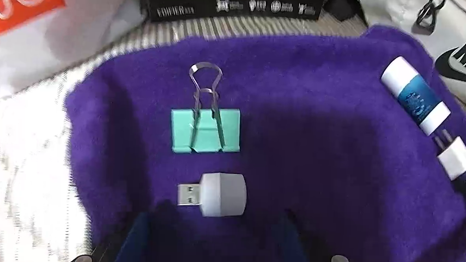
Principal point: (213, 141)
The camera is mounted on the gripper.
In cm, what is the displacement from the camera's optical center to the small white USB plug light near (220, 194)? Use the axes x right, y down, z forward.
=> 0.4, 2.1, 11.7
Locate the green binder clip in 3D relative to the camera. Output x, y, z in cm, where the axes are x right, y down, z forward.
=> -0.8, -1.2, 14.6
